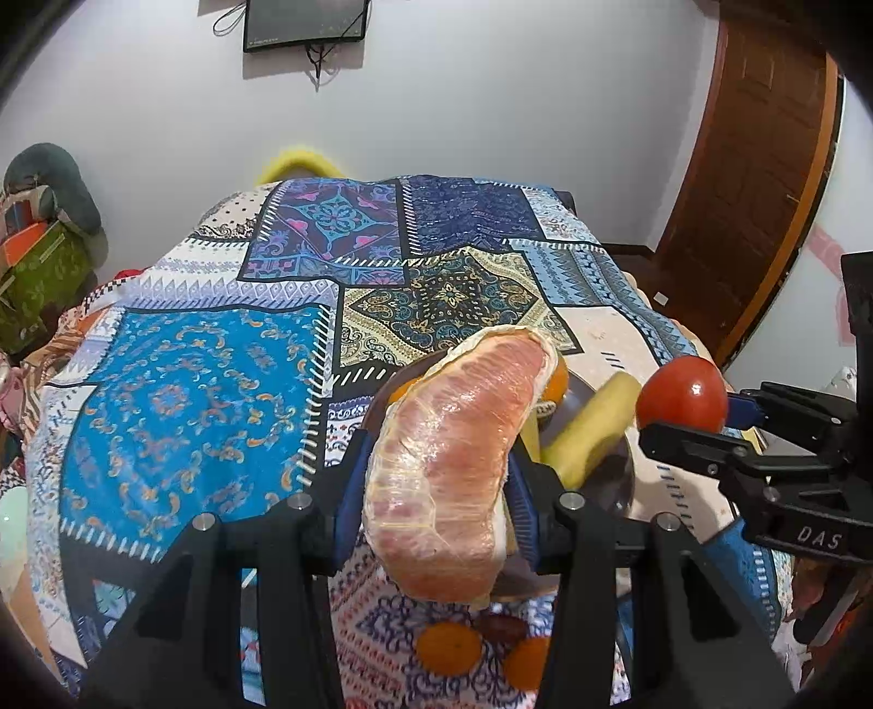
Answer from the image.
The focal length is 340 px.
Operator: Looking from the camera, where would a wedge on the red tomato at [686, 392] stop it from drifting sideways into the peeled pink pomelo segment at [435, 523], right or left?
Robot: left
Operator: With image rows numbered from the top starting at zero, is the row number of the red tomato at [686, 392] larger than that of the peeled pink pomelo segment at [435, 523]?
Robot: no
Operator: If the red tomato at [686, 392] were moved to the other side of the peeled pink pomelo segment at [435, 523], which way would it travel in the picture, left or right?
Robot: left
